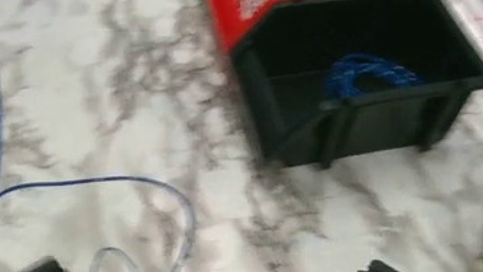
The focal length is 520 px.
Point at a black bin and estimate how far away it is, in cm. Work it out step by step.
Position in the image: (301, 124)
Edges: (244, 95), (477, 52)
Span in pixels = √((477 - 244)² + (95 - 52)²) = 237 px
Actual span ≈ 18.3 cm
Distance = focal length × actual span / span in pixels = 520 × 18.3 / 237 = 40.2 cm
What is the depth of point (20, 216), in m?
0.392
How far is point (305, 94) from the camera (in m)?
0.469
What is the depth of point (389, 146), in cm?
43.7
